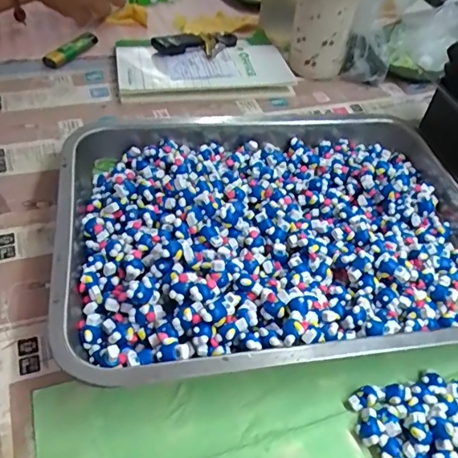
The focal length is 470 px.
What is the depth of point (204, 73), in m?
0.538
